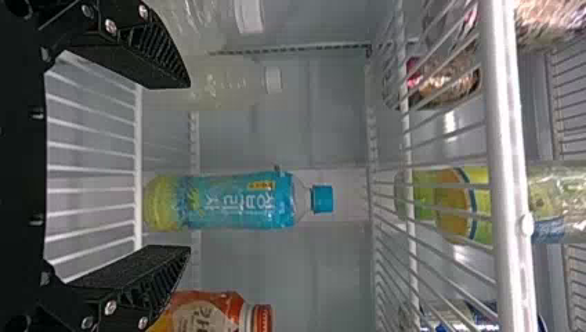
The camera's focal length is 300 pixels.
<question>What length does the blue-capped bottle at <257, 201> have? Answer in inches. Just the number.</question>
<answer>7.9</answer>
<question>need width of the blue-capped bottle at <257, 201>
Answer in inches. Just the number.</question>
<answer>2.1</answer>
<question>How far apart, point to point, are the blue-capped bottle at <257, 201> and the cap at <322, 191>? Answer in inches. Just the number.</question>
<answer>2.8</answer>
